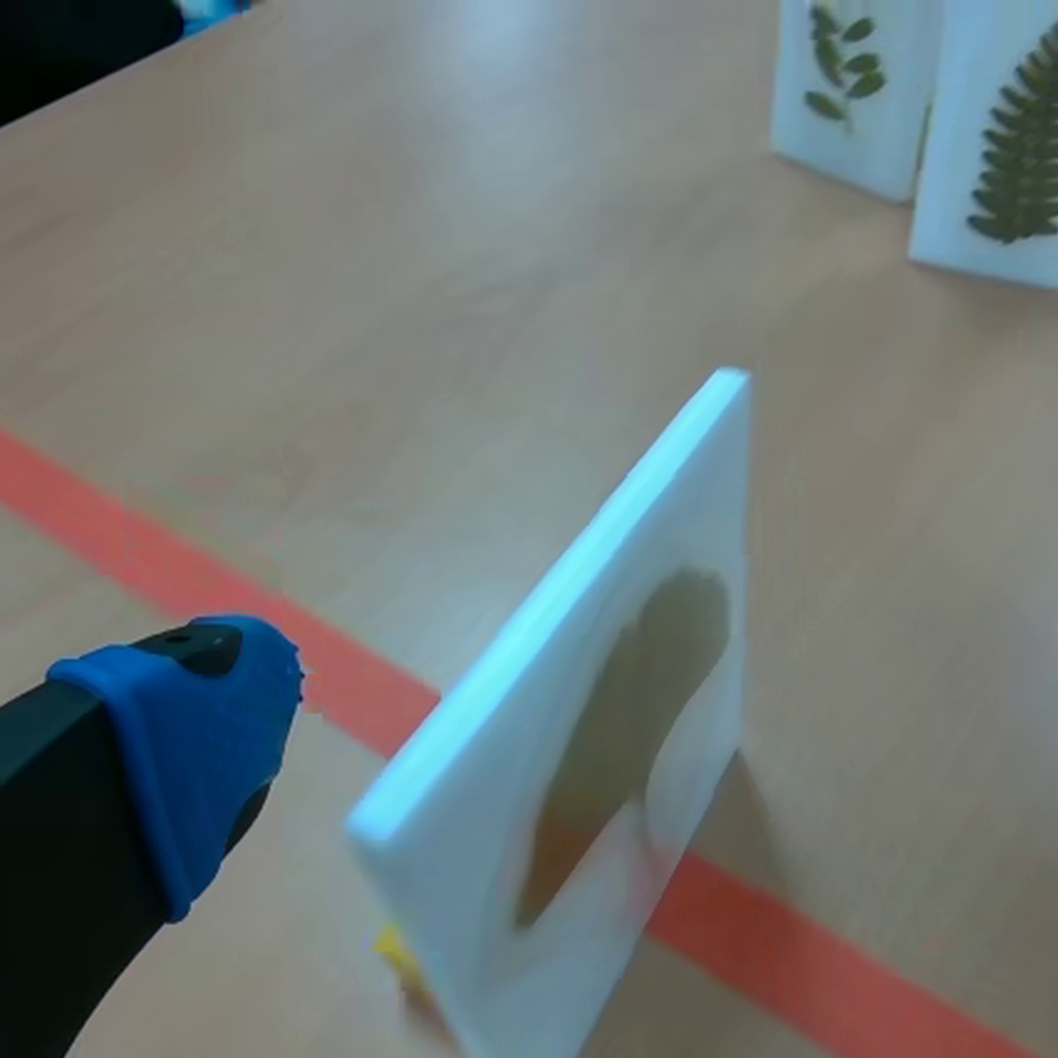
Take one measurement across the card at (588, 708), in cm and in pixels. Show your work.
True size ~ 8.8 cm
Endpoints: (432, 994), (750, 414)
Size in pixels = sqrt((750 - 432)**2 + (994 - 414)**2) = 661 px
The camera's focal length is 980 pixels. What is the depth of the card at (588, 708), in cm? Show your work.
Depth = focal length * true size / size in pixels = 980 * 8.8 / 661 = 13.0 cm
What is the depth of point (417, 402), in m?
0.289
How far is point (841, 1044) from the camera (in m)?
0.171
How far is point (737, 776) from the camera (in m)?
0.205
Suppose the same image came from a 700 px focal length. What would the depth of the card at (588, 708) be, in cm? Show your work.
Depth = focal length * true size / size in pixels = 700 * 8.8 / 661 = 9.3 cm
